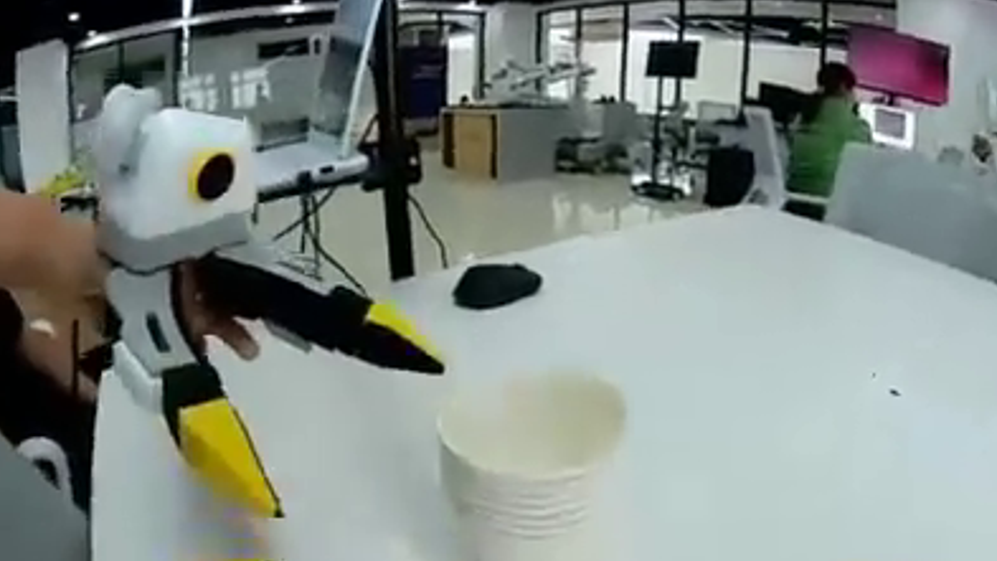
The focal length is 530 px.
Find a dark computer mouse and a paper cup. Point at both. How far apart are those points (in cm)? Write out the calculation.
Dark computer mouse: pixel (483, 288), depth ≈ 56.8 cm
Paper cup: pixel (544, 437), depth ≈ 20.9 cm
Difference in the image plane ≈ 10.7 cm
Depth difference = 56.8 - 20.9 = 35.9 cm
Distance = √(difference in the image plane² + depth difference²) = √(10.7² + 35.9²) = 37.5 cm
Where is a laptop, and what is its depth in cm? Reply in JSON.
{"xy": [325, 158], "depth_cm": 52.3}
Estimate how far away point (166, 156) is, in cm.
17.5
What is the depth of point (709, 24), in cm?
482.6
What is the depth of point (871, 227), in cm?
93.2
